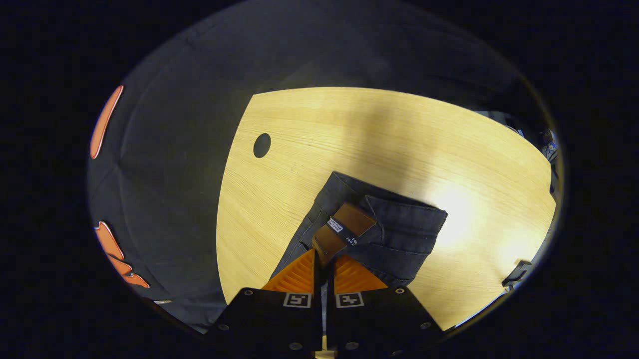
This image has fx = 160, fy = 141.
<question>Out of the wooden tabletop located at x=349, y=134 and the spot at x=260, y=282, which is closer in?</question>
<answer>wooden tabletop located at x=349, y=134</answer>
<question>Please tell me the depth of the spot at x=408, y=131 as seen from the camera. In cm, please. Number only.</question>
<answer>17.7</answer>
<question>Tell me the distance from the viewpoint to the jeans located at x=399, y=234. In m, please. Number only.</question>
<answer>0.159</answer>
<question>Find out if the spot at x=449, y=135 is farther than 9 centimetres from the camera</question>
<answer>Yep</answer>
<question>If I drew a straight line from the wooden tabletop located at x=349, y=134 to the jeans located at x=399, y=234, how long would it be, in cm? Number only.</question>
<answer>16.4</answer>
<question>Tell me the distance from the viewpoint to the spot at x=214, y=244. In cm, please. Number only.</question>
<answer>41.9</answer>
